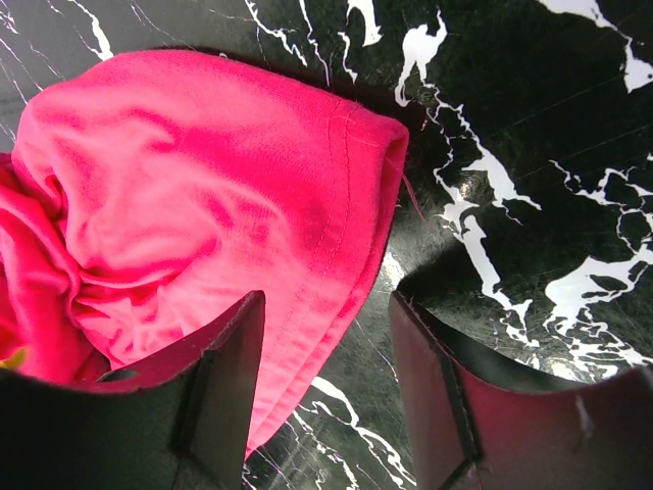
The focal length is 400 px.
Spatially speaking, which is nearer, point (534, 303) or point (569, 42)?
point (569, 42)

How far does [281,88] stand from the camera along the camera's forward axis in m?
0.123

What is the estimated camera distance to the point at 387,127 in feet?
0.348

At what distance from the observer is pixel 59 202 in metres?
0.256

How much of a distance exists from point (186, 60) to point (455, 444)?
141 millimetres

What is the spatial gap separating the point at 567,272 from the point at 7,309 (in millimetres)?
318

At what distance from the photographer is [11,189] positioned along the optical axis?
249mm

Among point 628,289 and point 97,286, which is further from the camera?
point 97,286

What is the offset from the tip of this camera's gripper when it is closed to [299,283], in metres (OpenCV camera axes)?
(-0.011, -0.005, 0.018)

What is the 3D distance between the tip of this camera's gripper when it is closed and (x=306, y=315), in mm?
32

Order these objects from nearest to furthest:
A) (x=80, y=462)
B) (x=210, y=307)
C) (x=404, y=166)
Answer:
(x=80, y=462)
(x=404, y=166)
(x=210, y=307)

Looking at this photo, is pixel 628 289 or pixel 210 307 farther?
pixel 210 307

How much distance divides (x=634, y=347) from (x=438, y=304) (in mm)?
57

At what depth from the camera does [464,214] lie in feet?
0.389

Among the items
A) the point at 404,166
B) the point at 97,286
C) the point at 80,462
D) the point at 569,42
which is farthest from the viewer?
the point at 97,286

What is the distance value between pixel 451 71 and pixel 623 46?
3.5cm

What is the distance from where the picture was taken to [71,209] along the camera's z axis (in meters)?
0.215

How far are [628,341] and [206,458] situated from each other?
0.377 ft

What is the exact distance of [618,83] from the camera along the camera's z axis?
0.084 meters

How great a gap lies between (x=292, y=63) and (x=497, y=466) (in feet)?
0.381

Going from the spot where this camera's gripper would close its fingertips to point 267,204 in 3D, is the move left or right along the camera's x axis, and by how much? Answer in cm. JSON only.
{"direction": "left", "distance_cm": 2.1}

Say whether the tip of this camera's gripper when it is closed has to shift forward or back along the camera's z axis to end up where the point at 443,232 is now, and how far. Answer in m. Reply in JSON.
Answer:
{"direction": "back", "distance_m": 0.024}

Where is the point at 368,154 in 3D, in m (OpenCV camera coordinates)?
(0.011, -0.026, 0.111)

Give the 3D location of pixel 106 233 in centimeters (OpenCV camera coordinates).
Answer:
(-13.3, -1.0, 23.6)

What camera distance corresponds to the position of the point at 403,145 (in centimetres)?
11.3

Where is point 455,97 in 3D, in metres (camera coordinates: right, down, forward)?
(0.032, -0.039, 0.103)

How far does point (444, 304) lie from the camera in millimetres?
140
